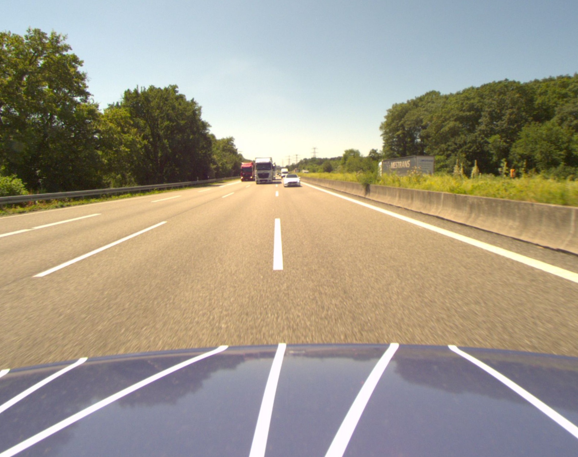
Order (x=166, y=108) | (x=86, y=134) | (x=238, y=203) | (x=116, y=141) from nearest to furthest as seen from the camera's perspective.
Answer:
(x=238, y=203), (x=86, y=134), (x=116, y=141), (x=166, y=108)

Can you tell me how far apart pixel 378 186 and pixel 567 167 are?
6432 centimetres

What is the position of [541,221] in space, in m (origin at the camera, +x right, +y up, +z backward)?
(4.78, 0.17, -6.44)

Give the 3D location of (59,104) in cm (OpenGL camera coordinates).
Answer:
(-2271, 1216, -3069)

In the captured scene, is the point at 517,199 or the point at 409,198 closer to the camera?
the point at 517,199

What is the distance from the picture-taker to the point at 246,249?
24.7ft

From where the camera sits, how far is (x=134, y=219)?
1295 cm

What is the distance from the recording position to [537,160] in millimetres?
69715

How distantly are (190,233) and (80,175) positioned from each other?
24.2 meters

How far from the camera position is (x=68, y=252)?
25.0 feet

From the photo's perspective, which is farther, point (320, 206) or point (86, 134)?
point (86, 134)

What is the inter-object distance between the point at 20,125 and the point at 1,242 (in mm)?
20774

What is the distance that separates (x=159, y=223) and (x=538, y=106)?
94.6m

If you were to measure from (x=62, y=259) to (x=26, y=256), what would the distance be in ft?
3.39

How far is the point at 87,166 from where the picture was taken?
25424 millimetres

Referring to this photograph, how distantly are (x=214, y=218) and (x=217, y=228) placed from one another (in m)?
2.57

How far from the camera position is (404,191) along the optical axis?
43.4 ft

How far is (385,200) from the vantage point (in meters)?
15.4

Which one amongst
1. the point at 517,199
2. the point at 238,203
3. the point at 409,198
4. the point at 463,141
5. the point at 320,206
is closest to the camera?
the point at 517,199

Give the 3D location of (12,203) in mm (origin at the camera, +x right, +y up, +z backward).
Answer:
(-12760, 1167, -15018)

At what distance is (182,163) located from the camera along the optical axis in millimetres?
48913

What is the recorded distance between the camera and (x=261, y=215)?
13124mm
